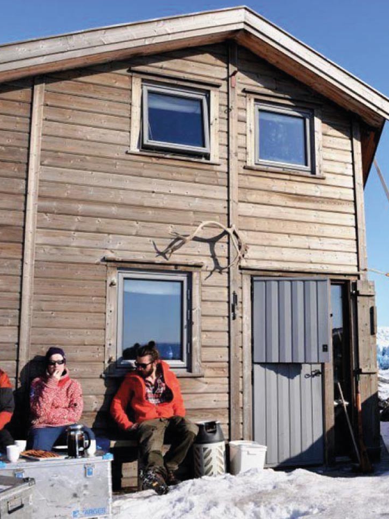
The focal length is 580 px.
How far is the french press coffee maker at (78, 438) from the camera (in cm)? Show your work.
Edge pixels: (79, 423), (79, 457)
Physical size ~ 28.6 cm
Apparent size = 457 - 423 = 34 px
Distance from the camera = focal length * physical size / apparent size = 580 * 28.6 / 34 = 487.9 cm
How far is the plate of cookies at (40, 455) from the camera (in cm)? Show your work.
Edge pixels: (21, 454), (60, 456)
Physical size ~ 32.1 cm
Apparent size = sqrt((60 - 21)**2 + (456 - 454)**2) = 39 px
Distance from the camera = focal length * physical size / apparent size = 580 * 32.1 / 39 = 477.4 cm
